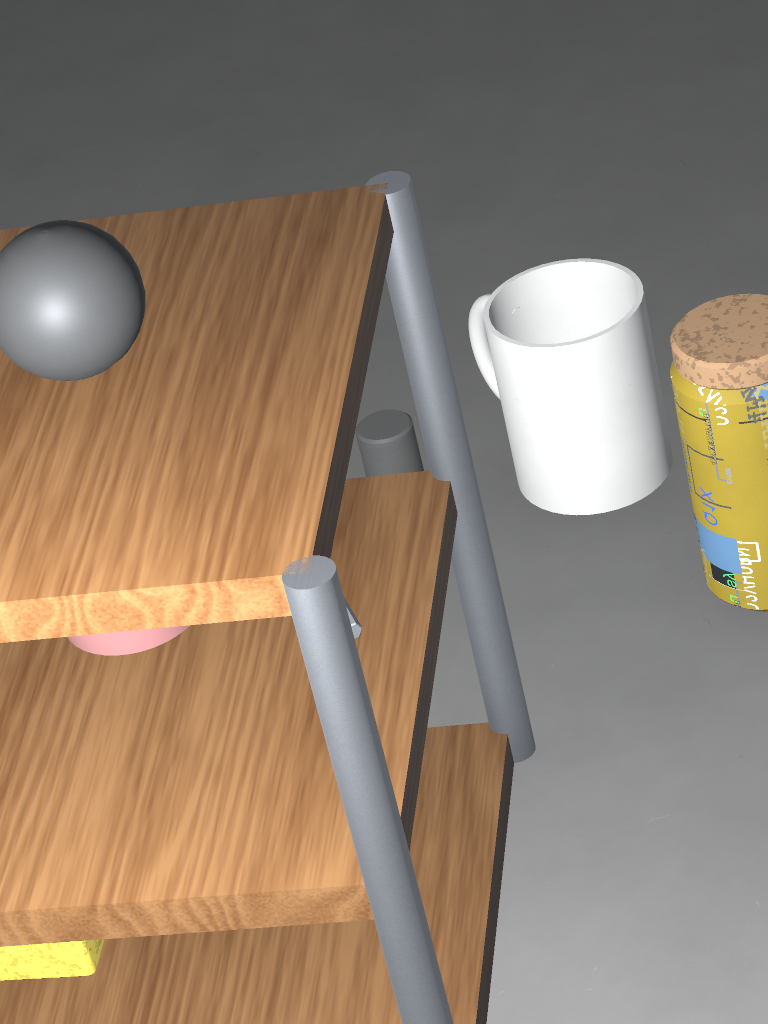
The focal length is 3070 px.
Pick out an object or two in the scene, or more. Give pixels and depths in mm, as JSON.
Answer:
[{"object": "mug", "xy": [576, 389], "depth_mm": 1534}, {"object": "ball", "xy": [68, 300], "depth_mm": 1145}]

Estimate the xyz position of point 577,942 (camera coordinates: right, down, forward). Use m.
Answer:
(0.083, 0.186, 1.326)

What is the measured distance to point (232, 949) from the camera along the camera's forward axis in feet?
4.392

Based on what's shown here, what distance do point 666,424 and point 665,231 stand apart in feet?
0.766

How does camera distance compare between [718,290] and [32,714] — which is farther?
[718,290]

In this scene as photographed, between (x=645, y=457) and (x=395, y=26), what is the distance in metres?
0.603

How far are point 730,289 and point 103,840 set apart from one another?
668 mm

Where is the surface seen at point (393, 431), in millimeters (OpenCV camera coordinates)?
(5, -42, 1597)

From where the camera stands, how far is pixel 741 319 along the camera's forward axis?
56.24 inches

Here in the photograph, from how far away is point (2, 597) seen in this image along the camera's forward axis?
1077 mm

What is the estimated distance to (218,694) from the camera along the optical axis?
1248 millimetres

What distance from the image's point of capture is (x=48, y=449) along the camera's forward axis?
45.25 inches

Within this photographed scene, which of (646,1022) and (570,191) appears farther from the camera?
(570,191)

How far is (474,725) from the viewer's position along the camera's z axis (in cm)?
143.0

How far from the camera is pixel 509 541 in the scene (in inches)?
61.94

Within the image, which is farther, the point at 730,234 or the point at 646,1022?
the point at 730,234

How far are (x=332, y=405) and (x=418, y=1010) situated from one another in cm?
23.1

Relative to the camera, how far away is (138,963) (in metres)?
1.343
